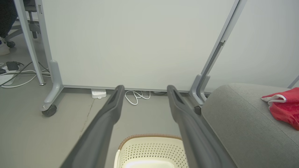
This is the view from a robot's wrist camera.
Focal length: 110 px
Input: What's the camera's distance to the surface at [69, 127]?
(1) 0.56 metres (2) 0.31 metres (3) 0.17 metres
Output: (1)
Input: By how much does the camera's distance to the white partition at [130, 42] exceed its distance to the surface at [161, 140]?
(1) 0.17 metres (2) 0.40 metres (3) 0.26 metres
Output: (1)
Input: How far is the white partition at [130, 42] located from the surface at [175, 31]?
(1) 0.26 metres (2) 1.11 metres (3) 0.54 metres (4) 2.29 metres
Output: (1)
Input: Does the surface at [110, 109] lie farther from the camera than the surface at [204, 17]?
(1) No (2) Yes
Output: (1)
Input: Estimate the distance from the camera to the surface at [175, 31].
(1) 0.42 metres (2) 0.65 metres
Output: (2)
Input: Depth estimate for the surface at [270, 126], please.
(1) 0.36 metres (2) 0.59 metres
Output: (1)
